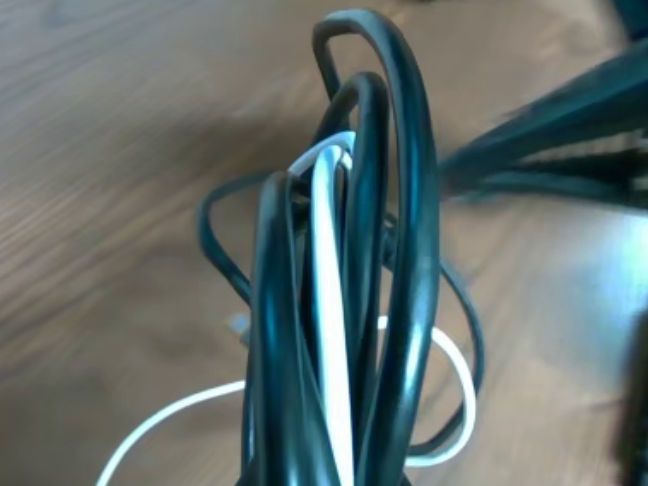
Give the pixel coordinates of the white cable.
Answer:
(325, 281)

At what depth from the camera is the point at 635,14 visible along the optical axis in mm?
194

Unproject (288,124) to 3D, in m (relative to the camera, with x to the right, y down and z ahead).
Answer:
(-0.035, -0.115, 0.548)

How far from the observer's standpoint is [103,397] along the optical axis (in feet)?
1.148

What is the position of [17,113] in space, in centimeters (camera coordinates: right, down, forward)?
(-26.2, -11.0, 47.8)

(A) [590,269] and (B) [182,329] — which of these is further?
(A) [590,269]

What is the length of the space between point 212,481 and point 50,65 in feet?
1.343

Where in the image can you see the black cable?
(406, 195)

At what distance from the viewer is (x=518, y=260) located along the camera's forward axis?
50.7cm

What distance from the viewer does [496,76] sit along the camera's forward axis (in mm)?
692

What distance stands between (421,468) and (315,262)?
1.120 ft

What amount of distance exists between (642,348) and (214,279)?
0.370 meters

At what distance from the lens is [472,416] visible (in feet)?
1.268

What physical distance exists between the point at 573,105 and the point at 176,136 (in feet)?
1.350

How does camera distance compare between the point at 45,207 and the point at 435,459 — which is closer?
the point at 435,459

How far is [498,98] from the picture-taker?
0.661 meters

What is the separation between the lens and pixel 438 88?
0.645 metres

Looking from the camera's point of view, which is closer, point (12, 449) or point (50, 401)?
point (12, 449)

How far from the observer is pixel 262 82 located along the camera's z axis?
578 millimetres
